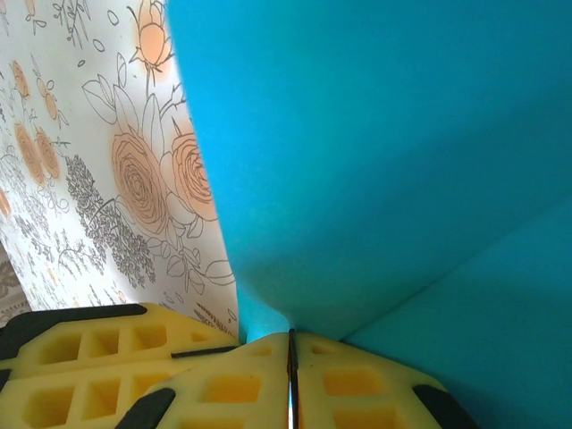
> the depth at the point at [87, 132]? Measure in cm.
14.6 cm.
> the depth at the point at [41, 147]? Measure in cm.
19.8 cm.
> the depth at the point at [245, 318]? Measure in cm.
10.5 cm.
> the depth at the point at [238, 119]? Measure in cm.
7.7 cm.
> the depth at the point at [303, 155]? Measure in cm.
6.6 cm.
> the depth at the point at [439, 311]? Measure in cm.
6.0 cm.
